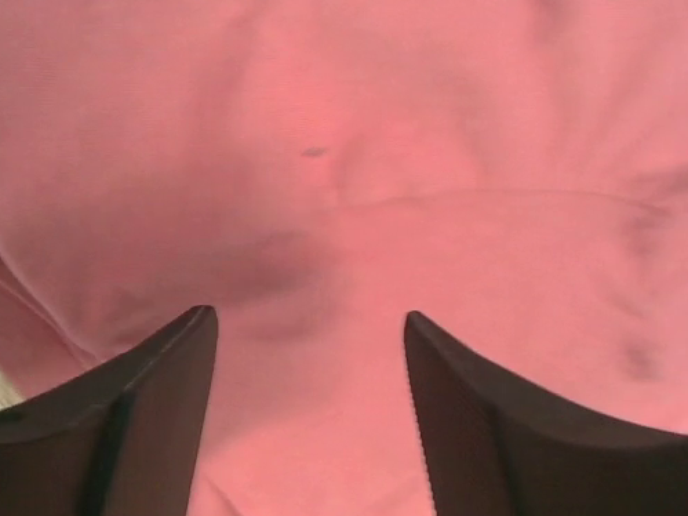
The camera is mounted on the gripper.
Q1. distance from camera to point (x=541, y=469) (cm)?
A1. Around 6.0 centimetres.

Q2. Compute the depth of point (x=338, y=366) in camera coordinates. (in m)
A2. It's about 0.201 metres away.

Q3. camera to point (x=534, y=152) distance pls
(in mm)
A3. 201 millimetres, roughly.

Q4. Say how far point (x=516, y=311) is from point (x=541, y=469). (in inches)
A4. The distance is about 6.8 inches.

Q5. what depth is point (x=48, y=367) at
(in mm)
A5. Roughly 159 millimetres.

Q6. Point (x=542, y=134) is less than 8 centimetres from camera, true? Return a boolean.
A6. False

